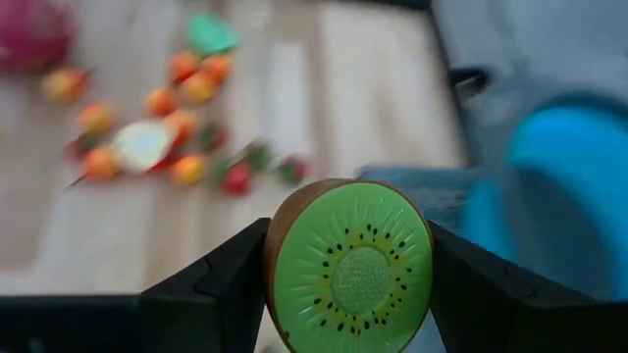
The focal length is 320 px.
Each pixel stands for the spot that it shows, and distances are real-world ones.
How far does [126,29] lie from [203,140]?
0.615ft

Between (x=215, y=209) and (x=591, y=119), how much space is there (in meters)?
0.344

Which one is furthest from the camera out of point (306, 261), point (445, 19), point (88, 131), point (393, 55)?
point (445, 19)

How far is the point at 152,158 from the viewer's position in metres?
0.317

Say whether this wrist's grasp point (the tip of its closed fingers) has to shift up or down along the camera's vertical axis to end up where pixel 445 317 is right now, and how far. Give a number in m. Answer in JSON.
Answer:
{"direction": "down", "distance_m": 0.017}

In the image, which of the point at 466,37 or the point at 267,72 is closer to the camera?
the point at 267,72

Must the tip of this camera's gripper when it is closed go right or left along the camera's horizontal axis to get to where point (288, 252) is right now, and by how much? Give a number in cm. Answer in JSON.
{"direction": "left", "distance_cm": 1.7}

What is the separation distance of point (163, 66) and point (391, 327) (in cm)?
40.8

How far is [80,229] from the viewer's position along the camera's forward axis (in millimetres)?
303

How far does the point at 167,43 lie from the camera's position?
1.322 feet

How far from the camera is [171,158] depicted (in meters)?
0.329

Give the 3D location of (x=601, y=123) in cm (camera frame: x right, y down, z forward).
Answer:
(22.1, -4.2, 24.3)

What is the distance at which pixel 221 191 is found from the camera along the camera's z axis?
35.1cm

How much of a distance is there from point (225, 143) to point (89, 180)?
0.462ft

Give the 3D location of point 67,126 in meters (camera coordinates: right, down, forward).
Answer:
(-0.262, -0.054, 0.334)

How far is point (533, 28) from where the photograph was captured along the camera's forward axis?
2.063ft

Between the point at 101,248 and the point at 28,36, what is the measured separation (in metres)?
0.208

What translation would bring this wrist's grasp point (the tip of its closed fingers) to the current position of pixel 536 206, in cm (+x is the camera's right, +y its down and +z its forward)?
(17.6, 0.6, 15.6)

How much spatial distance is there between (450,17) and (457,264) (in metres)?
0.619

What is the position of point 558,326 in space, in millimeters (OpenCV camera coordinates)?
(38, 23, 49)

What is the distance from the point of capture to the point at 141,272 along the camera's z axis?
0.992 feet

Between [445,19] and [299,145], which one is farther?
[445,19]

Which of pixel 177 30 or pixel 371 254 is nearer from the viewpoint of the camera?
pixel 371 254

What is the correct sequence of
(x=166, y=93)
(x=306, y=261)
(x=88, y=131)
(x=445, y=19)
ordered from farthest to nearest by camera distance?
1. (x=445, y=19)
2. (x=166, y=93)
3. (x=88, y=131)
4. (x=306, y=261)

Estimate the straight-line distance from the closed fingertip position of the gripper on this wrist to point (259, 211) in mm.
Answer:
256

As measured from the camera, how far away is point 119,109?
1.168 ft

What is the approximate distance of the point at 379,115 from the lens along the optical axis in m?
0.447
